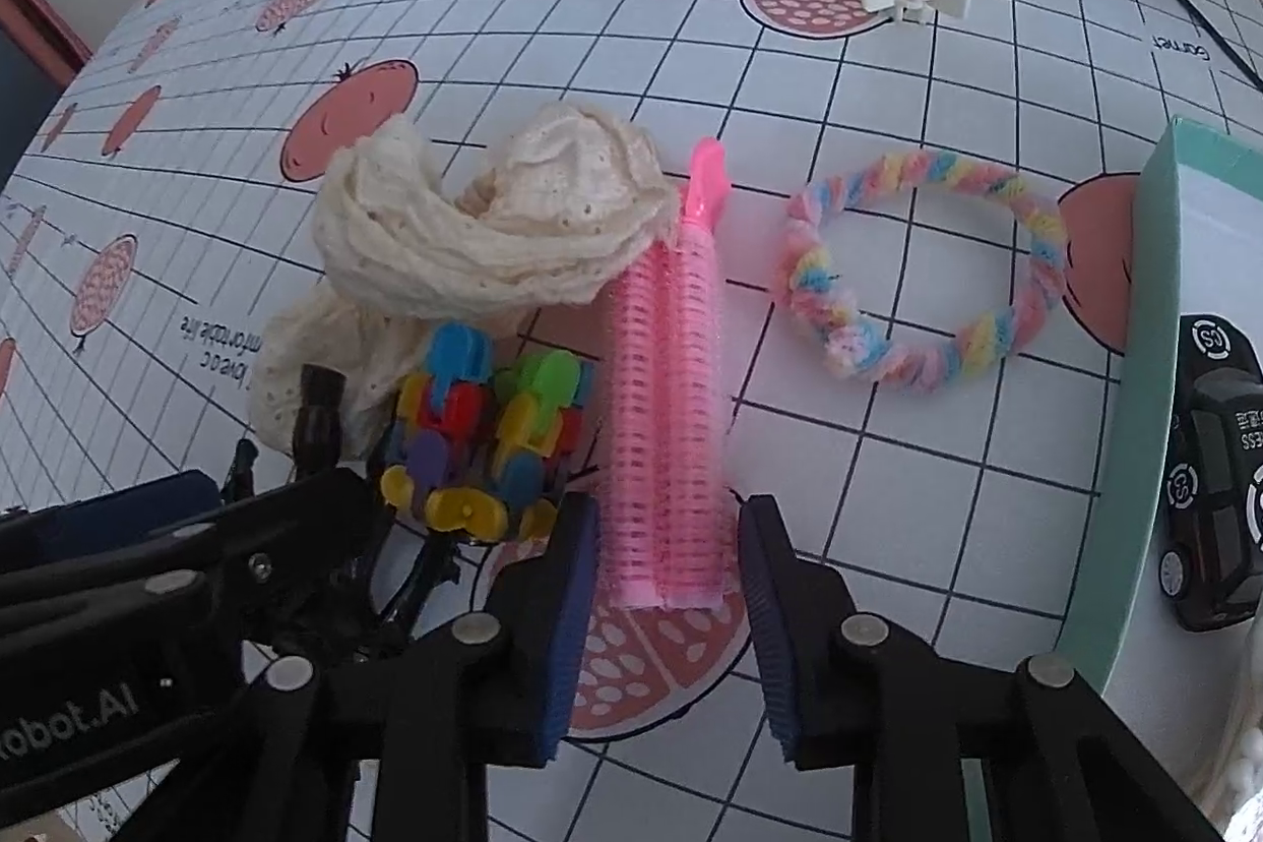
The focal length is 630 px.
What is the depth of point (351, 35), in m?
0.26
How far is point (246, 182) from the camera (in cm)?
22.7
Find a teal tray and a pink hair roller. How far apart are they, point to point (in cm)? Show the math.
Teal tray: pixel (1149, 344), depth ≈ 10.8 cm
Pink hair roller: pixel (672, 405), depth ≈ 12.1 cm
Difference across the image ≈ 10.8 cm
Depth difference = 12.1 - 10.8 = 1.3 cm
Distance = √(difference across the image² + depth difference²) = √(10.8² + 1.3²) = 10.9 cm
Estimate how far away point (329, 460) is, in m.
0.12
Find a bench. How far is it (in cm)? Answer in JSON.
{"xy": [905, 425], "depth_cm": 13.3}
